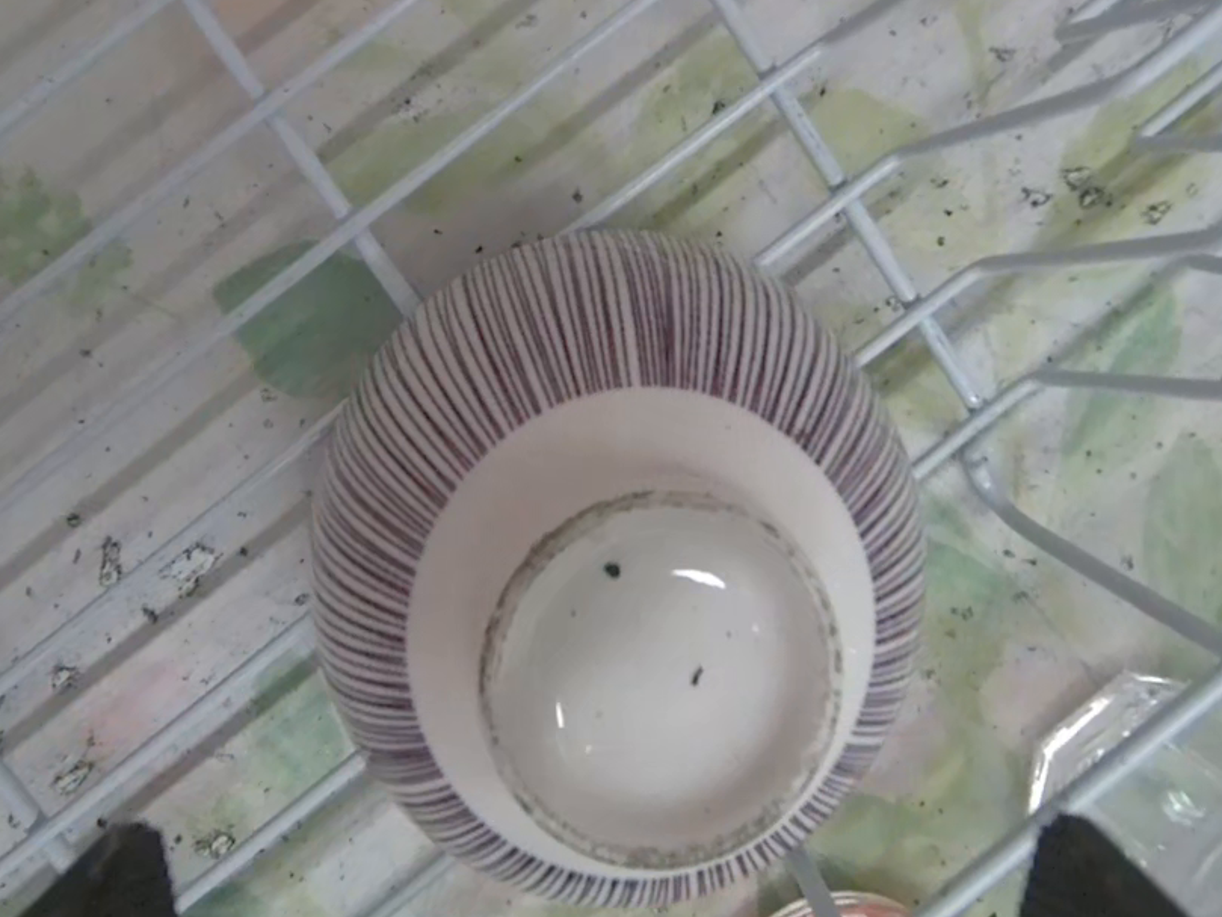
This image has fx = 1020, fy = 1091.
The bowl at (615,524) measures 9.6 cm across.
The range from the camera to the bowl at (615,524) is 13.5 cm.
